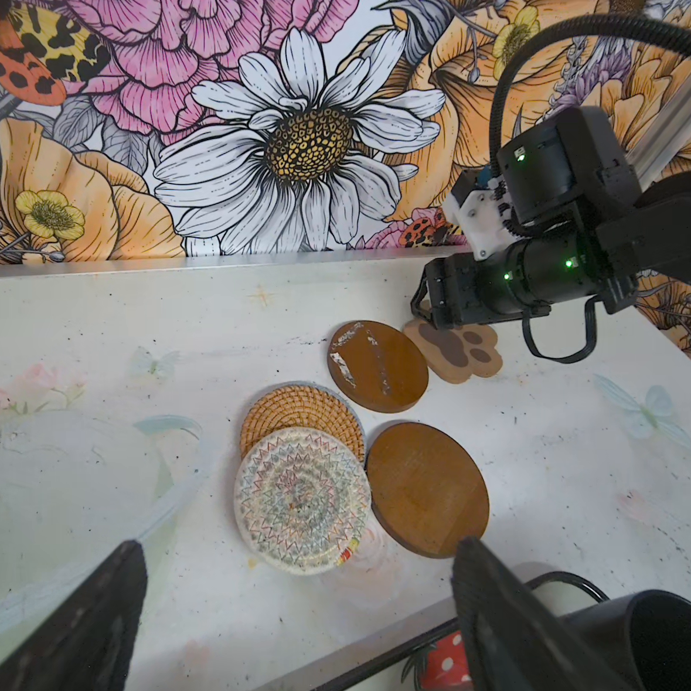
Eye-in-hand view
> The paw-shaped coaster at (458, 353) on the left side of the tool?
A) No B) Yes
A)
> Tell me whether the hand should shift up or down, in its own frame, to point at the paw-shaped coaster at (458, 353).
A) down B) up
A)
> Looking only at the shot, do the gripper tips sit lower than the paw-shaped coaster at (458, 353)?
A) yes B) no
A)
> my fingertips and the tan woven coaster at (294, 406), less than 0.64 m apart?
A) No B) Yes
B)
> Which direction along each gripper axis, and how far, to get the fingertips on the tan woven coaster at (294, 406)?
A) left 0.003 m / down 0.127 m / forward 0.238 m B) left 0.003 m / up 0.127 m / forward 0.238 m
A)
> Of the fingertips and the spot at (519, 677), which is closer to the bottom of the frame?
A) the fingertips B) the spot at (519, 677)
B)
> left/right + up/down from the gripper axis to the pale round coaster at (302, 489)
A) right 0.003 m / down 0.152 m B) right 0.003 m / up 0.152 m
A)
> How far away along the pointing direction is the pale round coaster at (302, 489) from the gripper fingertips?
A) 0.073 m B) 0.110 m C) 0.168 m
C)
